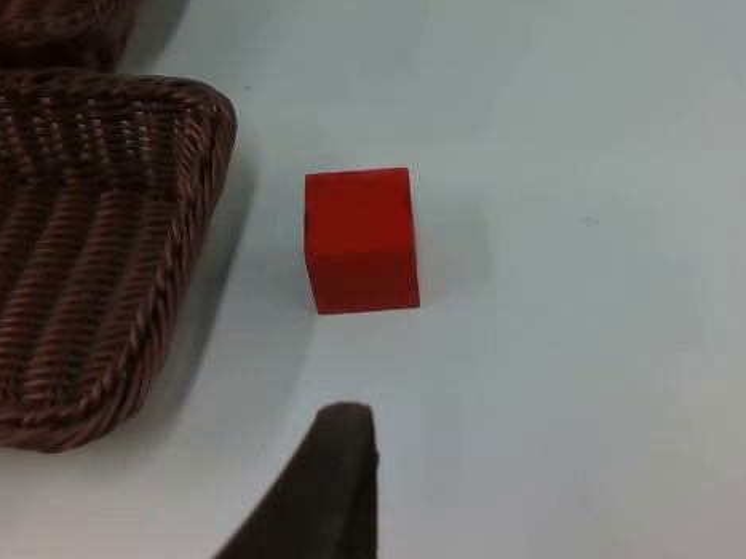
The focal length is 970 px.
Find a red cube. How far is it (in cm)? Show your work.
Pixel: (358, 227)
Edges: (354, 171), (364, 311)
Span in pixels = √((364 - 354)² + (311 - 171)²) = 140 px
Actual span ≈ 6.7 cm
Depth = focal length · actual span / span in pixels = 970 · 6.7 / 140 = 46.4 cm
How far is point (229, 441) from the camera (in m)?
0.427
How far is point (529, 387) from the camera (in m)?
0.436
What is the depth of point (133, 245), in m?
0.483
